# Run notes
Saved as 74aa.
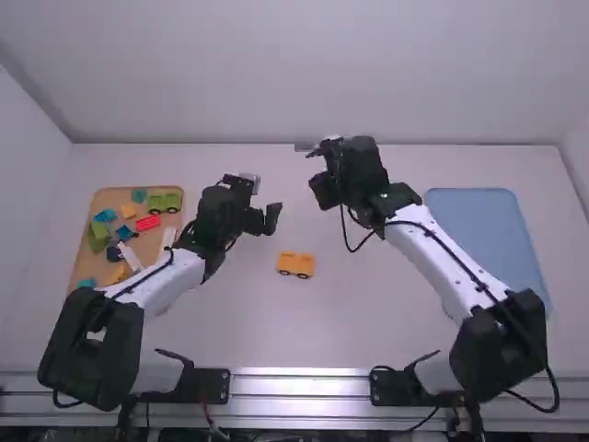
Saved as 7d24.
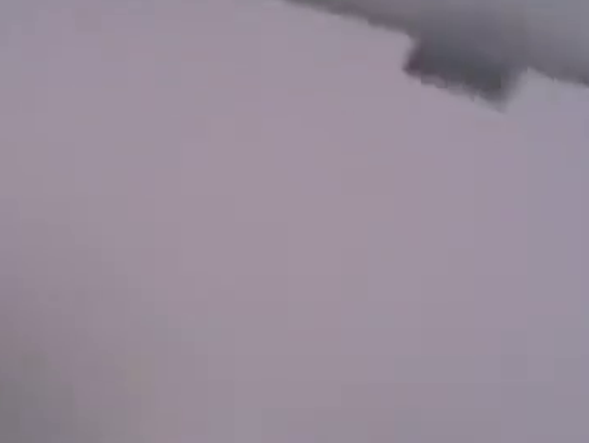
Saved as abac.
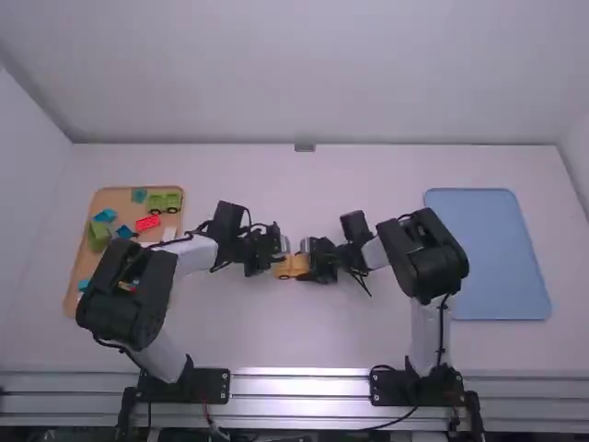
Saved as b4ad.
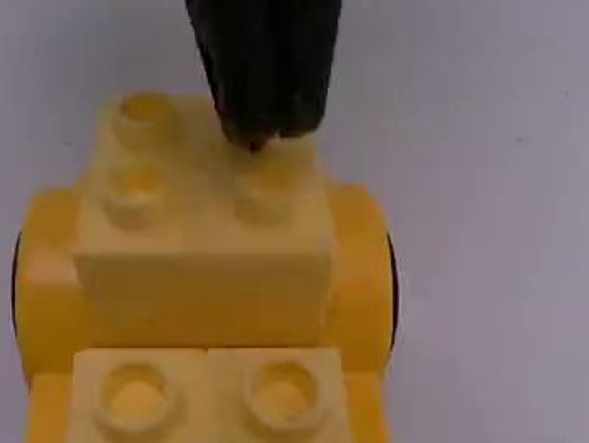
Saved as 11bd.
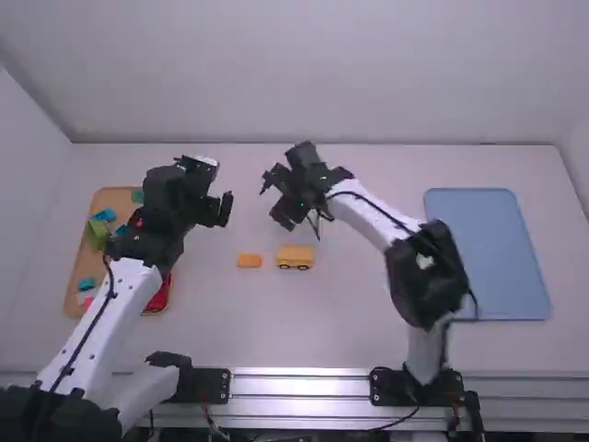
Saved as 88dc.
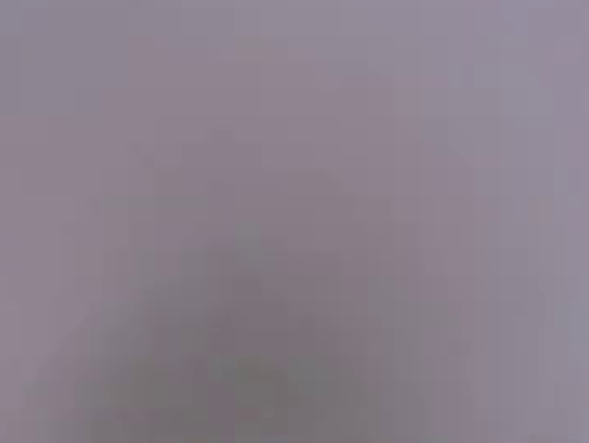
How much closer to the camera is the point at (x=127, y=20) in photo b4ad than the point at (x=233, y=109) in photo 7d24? 233 mm
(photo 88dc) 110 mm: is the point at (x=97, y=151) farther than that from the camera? yes
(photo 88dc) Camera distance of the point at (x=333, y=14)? 213 mm
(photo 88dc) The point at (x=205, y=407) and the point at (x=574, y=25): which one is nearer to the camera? the point at (x=205, y=407)
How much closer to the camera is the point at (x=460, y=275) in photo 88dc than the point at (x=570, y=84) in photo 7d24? 200 mm
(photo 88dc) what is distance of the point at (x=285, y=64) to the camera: 209 mm
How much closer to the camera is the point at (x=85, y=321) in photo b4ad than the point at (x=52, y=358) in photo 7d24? 263 mm
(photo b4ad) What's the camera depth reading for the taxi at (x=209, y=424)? 70 mm
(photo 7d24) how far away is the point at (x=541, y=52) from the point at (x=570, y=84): 28 mm
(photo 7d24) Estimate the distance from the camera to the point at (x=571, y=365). 330 mm
